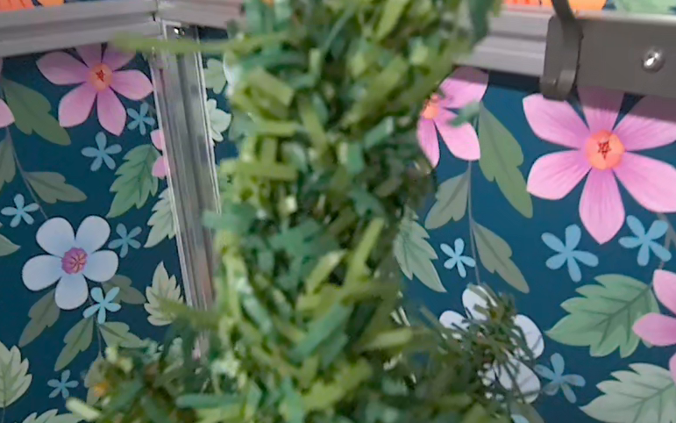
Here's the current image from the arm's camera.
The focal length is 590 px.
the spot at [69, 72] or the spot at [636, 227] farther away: the spot at [69, 72]
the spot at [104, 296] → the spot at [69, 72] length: 216 millimeters
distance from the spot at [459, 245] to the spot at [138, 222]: 362 millimeters
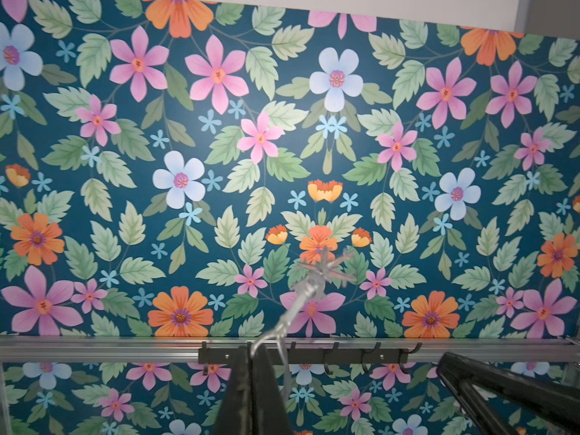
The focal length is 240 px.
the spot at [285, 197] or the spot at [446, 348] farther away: the spot at [446, 348]
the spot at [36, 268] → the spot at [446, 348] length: 783 millimeters
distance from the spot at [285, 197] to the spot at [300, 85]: 175 millimeters
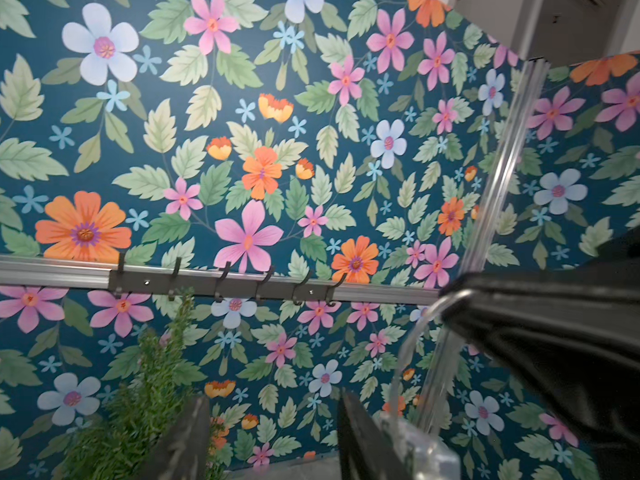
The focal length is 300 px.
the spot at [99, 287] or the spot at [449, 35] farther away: the spot at [449, 35]
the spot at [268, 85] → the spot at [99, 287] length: 393 millimeters
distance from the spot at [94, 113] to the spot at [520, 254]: 880 millimeters
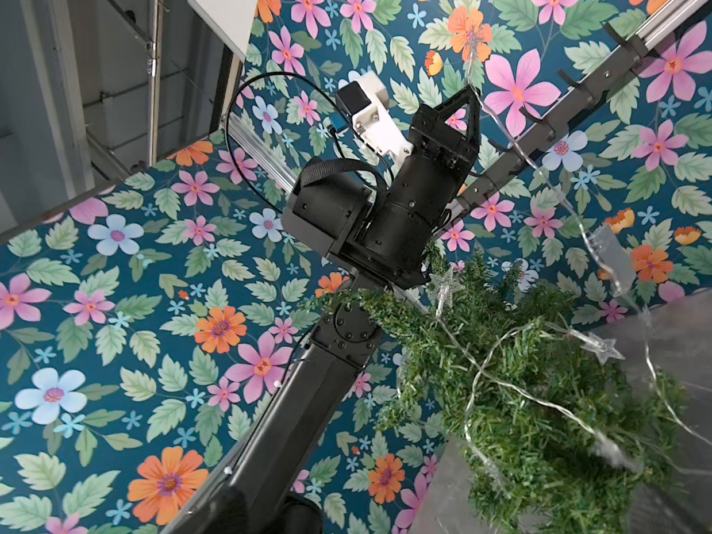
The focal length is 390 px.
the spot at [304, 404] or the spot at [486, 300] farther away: the spot at [486, 300]
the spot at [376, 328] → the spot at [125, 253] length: 756 millimeters
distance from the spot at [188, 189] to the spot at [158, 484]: 593 millimeters
